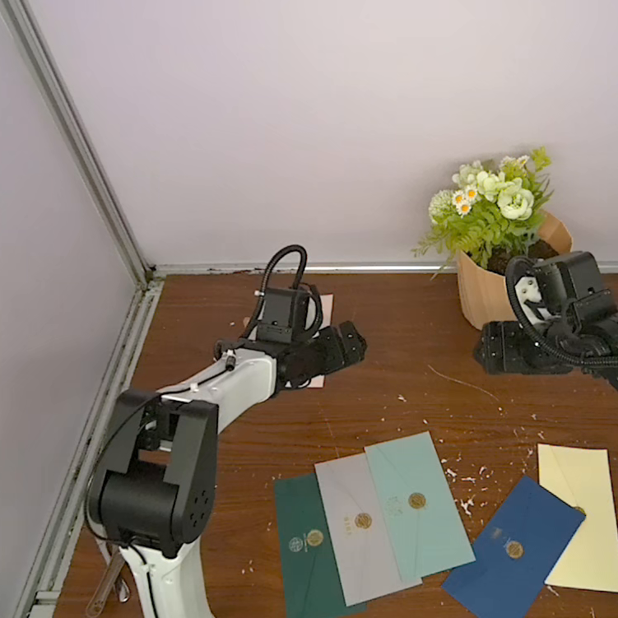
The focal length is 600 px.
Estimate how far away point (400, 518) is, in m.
0.901
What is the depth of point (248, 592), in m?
0.841
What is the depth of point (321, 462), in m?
0.960
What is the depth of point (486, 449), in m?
0.980
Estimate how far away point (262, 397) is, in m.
0.709
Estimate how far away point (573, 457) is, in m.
0.963
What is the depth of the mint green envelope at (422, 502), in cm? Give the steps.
Real span ≈ 21.4 cm
Opposite edges: (395, 438), (450, 567)
Span in pixels = sqrt((450 - 395)^2 + (567 - 438)^2) = 140 px
Distance = focal length * real span / span in pixels = 600 * 21.4 / 140 = 91.7 cm
